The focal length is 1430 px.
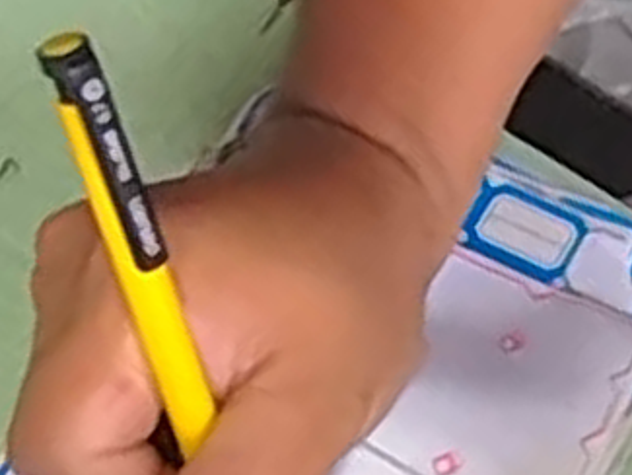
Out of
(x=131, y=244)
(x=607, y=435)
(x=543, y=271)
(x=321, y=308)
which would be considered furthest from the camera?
(x=543, y=271)

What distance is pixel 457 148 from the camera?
318mm

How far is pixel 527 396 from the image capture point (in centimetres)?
33.7

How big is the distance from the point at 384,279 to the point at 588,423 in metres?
0.074

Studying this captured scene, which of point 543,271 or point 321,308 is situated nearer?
point 321,308

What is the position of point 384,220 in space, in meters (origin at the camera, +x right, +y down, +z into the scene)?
(0.014, -0.003, 0.297)

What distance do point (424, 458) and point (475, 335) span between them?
0.124ft

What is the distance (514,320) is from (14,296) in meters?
0.124

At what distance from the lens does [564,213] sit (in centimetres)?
37.4

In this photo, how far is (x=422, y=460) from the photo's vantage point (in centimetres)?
32.8

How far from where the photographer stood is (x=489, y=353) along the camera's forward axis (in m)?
0.347

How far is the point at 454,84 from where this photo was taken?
0.319 meters

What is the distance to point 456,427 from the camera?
1.089ft

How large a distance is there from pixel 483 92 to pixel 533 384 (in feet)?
0.234

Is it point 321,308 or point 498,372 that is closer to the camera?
point 321,308

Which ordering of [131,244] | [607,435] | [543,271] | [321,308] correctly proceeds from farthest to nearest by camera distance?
[543,271] > [607,435] > [321,308] > [131,244]

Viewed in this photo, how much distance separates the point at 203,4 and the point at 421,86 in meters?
0.127

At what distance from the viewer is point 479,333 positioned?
0.352 metres

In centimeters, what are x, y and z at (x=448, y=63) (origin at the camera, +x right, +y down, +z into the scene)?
(2.9, -3.9, 31.9)

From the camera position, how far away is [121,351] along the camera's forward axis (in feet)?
0.858

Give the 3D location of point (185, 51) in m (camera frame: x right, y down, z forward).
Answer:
(-0.037, -0.053, 0.412)

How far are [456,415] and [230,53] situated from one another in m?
0.136
